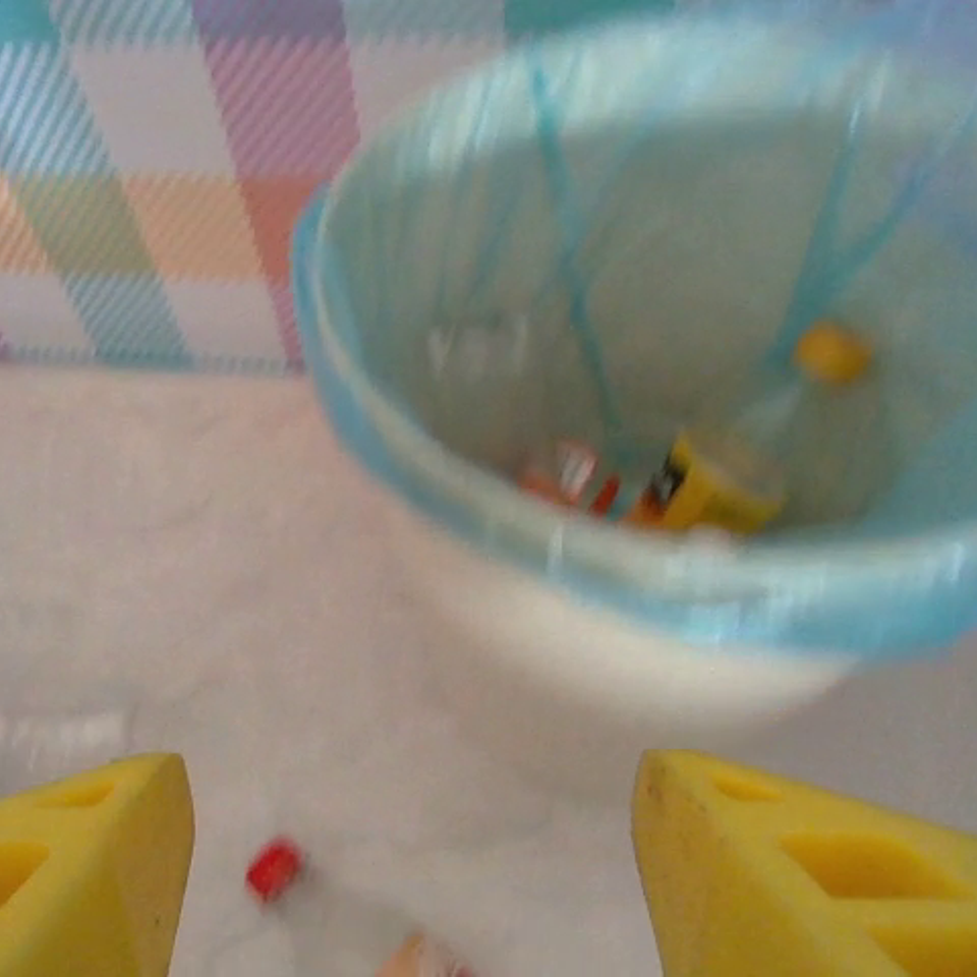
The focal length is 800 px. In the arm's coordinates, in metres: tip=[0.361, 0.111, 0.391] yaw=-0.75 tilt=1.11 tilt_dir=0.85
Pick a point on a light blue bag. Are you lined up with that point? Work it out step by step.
Light blue bag: at (611, 204)
Where the gripper would land, going straight down: below the image
Offset right in the image ≈ 0.094 m
Offset up in the image ≈ 0.319 m
Image right, in the arm's axes = (cos(yaw), sin(yaw)) = (cos(-0.75), sin(-0.75)) = (0.732, -0.682)
Image up, in the arm's axes = (-sin(yaw), cos(yaw)) = (0.682, 0.732)
Move = offset right · image right + offset up · image up = 0.094 · (0.732, -0.682) + 0.319 · (0.682, 0.732) = (0.286, 0.169) m
Target = tip + move = (0.361, 0.111) + (0.286, 0.169) = (0.647, 0.280) m
Length of the move = √(0.286² + 0.169²) = 0.332 m
Lined up (within 0.02 m)? 0.332 ≥ 0.02, so no
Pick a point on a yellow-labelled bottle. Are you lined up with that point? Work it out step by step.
Yellow-labelled bottle: at (713, 479)
Where the gripper would land, going straight down: below the image
Offset right in the image ≈ 0.138 m
Offset up in the image ≈ 0.212 m
Image right, in the arm's axes = (cos(yaw), sin(yaw)) = (cos(-0.75), sin(-0.75)) = (0.732, -0.682)
Image up, in the arm's axes = (-sin(yaw), cos(yaw)) = (0.682, 0.732)
Move = offset right · image right + offset up · image up = 0.138 · (0.732, -0.682) + 0.212 · (0.682, 0.732) = (0.246, 0.061) m
Target = tip + move = (0.361, 0.111) + (0.246, 0.061) = (0.607, 0.172) m
Length of the move = √(0.246² + 0.061²) = 0.253 m
Lined up (within 0.02 m)? 0.253 ≥ 0.02, so no
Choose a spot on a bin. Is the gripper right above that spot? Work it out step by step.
Bin: at (369, 428)
Where the gripper would land, going straight down: below the image
Offset right in the image ≈ -0.015 m
Offset up in the image ≈ 0.123 m
Image right, in the arm's axes = (cos(yaw), sin(yaw)) = (cos(-0.75), sin(-0.75)) = (0.732, -0.682)
Image up, in the arm's axes = (-sin(yaw), cos(yaw)) = (0.682, 0.732)
Move = offset right · image right + offset up · image up = -0.015 · (0.732, -0.682) + 0.123 · (0.682, 0.732) = (0.073, 0.100) m
Target = tip + move = (0.361, 0.111) + (0.073, 0.100) = (0.434, 0.211) m
Length of the move = √(0.073² + 0.100²) = 0.124 m
Lined up (within 0.02 m)? 0.124 ≥ 0.02, so no
